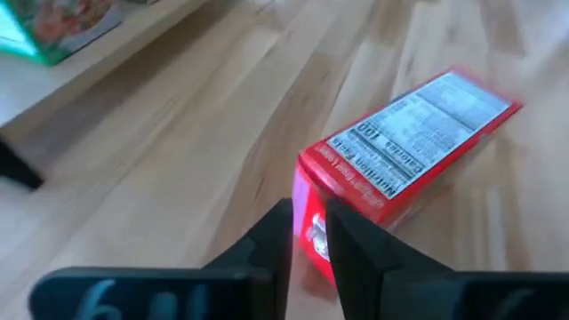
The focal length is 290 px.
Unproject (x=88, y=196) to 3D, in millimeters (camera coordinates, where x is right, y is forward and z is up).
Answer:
(-126, 182, -21)

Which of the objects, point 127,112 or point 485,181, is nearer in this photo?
point 485,181

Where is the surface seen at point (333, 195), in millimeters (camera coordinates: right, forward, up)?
(18, 110, -12)

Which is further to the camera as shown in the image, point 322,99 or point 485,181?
point 322,99

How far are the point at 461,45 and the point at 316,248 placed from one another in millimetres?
307

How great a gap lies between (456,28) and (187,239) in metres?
0.377

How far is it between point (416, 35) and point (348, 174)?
0.291 m

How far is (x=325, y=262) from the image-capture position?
14.3cm

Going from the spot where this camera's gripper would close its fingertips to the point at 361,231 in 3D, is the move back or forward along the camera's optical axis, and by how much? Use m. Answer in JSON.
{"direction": "back", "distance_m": 0.032}

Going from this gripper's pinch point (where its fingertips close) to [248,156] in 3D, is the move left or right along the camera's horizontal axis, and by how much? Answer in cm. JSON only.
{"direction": "left", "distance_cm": 3.7}

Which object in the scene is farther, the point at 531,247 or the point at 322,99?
the point at 322,99

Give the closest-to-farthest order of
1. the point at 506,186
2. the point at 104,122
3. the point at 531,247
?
1. the point at 531,247
2. the point at 506,186
3. the point at 104,122

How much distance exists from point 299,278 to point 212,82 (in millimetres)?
185

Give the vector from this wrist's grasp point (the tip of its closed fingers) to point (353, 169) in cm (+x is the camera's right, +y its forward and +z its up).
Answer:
(1.7, 0.6, 1.6)

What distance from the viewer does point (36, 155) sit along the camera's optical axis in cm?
20.0

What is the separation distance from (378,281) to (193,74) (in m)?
0.253

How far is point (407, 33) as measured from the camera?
1.079 feet

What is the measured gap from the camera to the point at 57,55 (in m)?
0.191

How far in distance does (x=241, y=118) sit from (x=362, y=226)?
170mm

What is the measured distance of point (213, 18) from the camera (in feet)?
1.089

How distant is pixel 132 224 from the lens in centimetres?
17.2

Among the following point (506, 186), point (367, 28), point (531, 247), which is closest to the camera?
point (531, 247)

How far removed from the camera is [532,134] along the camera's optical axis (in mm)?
235

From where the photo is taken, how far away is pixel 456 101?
0.146 metres

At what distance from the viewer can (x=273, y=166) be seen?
8.02 inches

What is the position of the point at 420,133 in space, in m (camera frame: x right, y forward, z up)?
(0.061, 0.130, 0.013)

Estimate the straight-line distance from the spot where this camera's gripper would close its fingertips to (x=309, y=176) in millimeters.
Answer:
15
